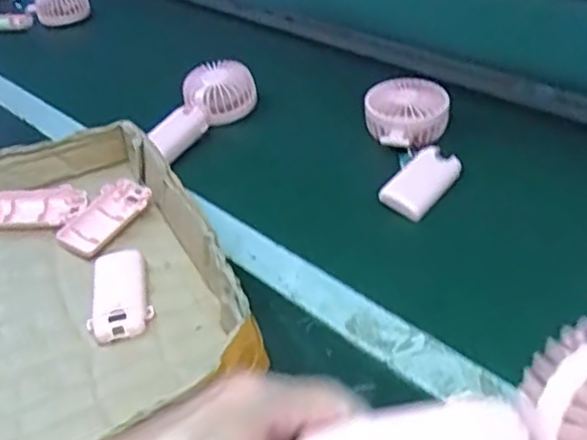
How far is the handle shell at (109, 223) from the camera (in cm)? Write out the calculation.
Opposite edges: (68, 251), (138, 183)
Actual size ≈ 9.2 cm
Size in the image = sqrt((138 - 68)^2 + (251 - 183)^2) = 98 px
Focal length ≈ 660 px
Distance = focal length * actual size / size in the image = 660 * 9.2 / 98 = 62.0 cm
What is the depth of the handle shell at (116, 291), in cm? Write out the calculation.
Opposite edges: (120, 250), (120, 340)
Actual size ≈ 7.3 cm
Size in the image = 340 - 250 = 90 px
Distance = focal length * actual size / size in the image = 660 * 7.3 / 90 = 53.5 cm
